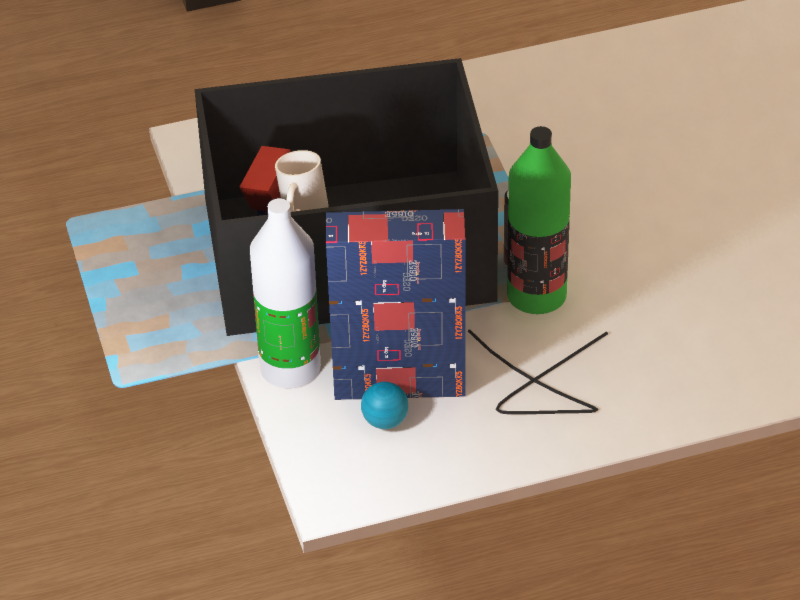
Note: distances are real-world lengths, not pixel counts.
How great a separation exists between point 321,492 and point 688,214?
0.78 m

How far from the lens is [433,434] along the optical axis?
356.6 cm

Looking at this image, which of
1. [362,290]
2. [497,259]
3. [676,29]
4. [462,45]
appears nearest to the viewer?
[362,290]

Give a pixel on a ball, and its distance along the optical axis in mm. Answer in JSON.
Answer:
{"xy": [384, 405], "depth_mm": 3528}

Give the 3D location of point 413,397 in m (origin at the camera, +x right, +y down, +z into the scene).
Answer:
(0.019, 0.138, 3.615)

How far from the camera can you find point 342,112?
383.1cm

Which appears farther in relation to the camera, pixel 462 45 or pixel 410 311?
pixel 462 45

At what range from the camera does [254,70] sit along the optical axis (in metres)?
5.44

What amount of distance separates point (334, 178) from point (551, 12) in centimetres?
175.5

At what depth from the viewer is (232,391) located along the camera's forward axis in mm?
4770

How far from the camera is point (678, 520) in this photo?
14.842 feet

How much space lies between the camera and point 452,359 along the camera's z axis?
356.2cm

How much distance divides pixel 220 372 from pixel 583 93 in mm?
1066

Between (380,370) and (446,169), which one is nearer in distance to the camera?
(380,370)

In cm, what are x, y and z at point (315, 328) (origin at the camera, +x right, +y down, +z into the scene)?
(-11.9, 4.0, 358.6)

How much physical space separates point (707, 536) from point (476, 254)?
1.05 metres

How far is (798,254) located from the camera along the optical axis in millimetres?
3811

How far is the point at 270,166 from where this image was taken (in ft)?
12.17
